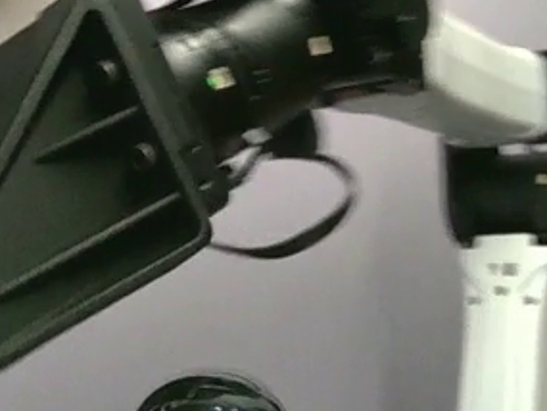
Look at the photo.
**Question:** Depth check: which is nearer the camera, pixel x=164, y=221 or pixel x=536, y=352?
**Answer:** pixel x=164, y=221

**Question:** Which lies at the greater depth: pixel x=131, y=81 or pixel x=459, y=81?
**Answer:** pixel x=459, y=81

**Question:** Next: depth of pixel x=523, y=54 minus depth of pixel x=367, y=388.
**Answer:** approximately -27.8 cm

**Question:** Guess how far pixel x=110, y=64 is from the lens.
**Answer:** approximately 19.2 cm

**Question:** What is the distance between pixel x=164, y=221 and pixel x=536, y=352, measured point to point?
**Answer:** approximately 35.2 cm

